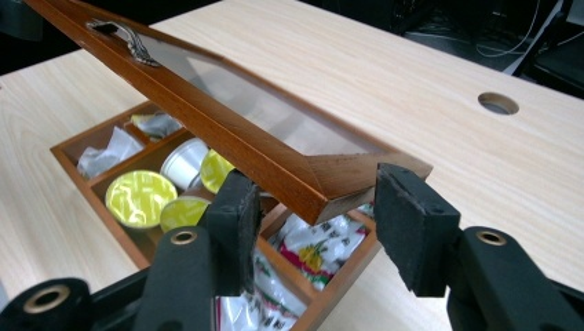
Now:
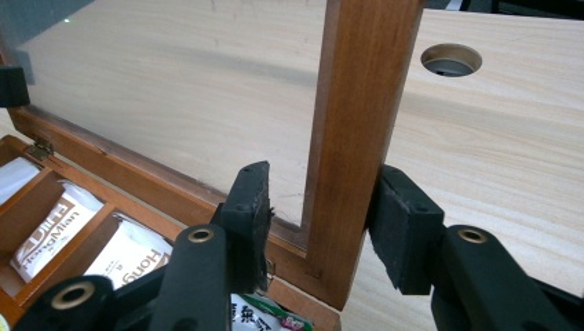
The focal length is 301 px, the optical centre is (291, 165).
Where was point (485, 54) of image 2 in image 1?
[522, 106]
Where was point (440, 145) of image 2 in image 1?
[480, 147]
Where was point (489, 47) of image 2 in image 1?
[525, 103]
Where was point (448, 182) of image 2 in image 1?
[481, 167]
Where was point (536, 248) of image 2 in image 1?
[526, 209]
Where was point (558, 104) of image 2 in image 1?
[561, 145]
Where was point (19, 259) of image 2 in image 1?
hidden
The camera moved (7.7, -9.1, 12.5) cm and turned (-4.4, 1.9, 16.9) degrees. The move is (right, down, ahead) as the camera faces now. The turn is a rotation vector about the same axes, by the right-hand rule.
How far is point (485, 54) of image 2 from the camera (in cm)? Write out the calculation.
Match in image 1: (522, 106)
Lens distortion: small
With the camera's turn undone = (522, 106) rotated by (4.4, -1.9, -16.9) degrees = (482, 20)
Shift in y = 20 - 54 = -34 px
Pixels from centre = 20 - 165 = -145 px
Depth = (focal length * move down - pixels from centre * move ahead) / shift = (301 * (-9.1) - (-145) * 12.5) / (-34) = (-2739.1 - (-1812.5)) / (-34) = -926.6 / (-34) = 27.3 cm
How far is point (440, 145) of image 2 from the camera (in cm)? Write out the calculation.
Match in image 1: (480, 147)
Lens distortion: small
With the camera's turn undone = (480, 147) rotated by (4.4, -1.9, -16.9) degrees = (452, 72)
Shift in y = 72 - 145 = -73 px
Pixels from centre = 72 - 165 = -93 px
Depth = (focal length * move down - pixels from centre * move ahead) / shift = (301 * (-9.1) - (-93) * 12.5) / (-73) = (-2739.1 - (-1162.5)) / (-73) = -1576.6 / (-73) = 21.6 cm
